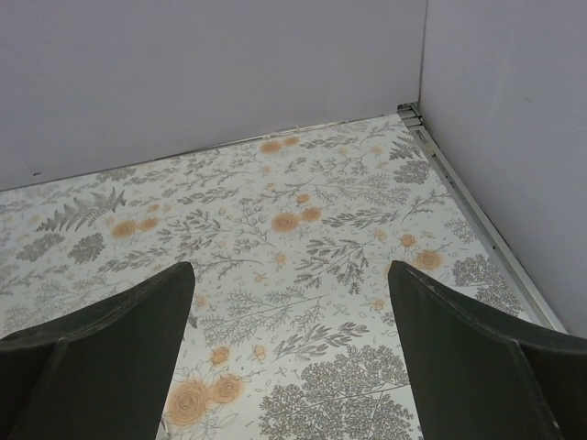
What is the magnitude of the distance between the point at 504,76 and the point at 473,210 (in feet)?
0.573

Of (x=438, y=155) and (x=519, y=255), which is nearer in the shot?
(x=519, y=255)

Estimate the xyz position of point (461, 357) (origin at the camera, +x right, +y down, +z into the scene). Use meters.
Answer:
(0.040, 0.032, 0.086)

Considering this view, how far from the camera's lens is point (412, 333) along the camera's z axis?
12.1 centimetres

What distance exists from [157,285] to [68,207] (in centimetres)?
63.6

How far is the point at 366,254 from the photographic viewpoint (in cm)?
46.9

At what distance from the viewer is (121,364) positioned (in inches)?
3.50

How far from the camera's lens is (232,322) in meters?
0.429

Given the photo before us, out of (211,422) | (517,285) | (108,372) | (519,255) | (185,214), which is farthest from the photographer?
(185,214)

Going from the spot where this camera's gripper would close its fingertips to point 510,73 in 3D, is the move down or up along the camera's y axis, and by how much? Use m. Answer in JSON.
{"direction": "up", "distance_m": 0.194}

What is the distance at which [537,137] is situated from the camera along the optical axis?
1.283ft

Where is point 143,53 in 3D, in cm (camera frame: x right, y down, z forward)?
(-25.0, -28.3, 59.4)

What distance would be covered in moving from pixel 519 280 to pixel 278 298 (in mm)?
285

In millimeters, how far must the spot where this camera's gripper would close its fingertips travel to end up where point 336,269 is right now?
317

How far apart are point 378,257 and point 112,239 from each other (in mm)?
405

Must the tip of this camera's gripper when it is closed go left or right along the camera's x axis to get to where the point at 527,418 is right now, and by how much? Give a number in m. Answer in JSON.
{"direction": "right", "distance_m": 0.043}

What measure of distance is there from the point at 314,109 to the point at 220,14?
9.17 inches

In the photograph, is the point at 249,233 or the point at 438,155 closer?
the point at 249,233

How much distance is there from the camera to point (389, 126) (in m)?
0.663

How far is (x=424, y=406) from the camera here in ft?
0.362

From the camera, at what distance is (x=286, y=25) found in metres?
0.592

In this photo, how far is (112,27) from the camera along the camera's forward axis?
561 mm

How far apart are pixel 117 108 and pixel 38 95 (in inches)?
5.06

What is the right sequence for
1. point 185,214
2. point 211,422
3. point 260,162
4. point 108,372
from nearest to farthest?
point 108,372 < point 211,422 < point 185,214 < point 260,162

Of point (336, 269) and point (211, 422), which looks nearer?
point (211, 422)

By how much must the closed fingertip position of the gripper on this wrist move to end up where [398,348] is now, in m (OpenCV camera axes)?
(0.111, 0.112, 0.228)

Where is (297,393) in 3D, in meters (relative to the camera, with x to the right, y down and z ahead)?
(0.004, 0.171, 0.361)
